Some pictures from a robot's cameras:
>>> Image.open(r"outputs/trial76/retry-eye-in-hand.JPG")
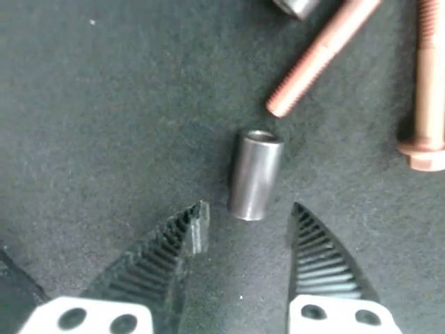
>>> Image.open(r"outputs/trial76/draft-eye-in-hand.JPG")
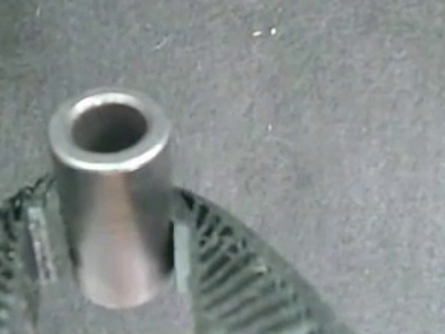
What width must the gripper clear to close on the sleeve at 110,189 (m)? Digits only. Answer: 0.018
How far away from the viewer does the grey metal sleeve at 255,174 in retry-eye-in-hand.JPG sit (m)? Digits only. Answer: 0.124
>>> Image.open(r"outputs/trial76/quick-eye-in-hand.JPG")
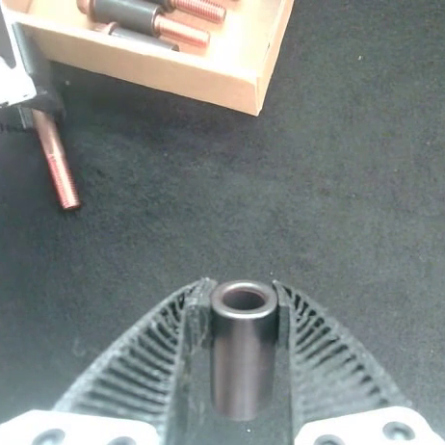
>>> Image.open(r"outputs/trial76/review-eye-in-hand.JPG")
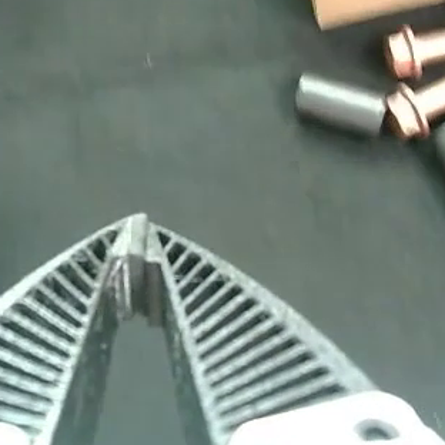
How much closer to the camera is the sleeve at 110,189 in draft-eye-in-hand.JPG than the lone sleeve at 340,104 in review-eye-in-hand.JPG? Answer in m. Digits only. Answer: 0.144
